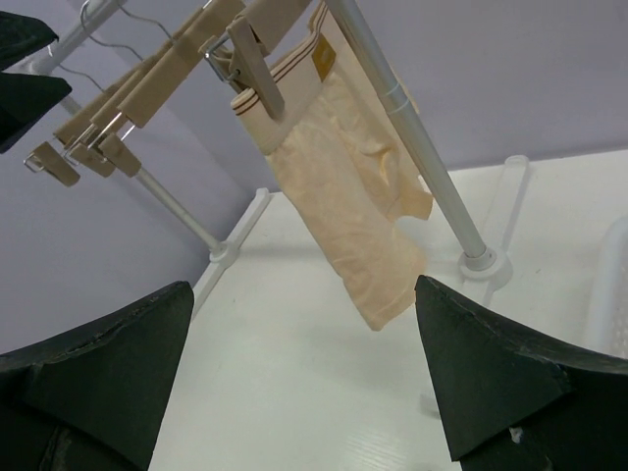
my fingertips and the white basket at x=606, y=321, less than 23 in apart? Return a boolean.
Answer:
True
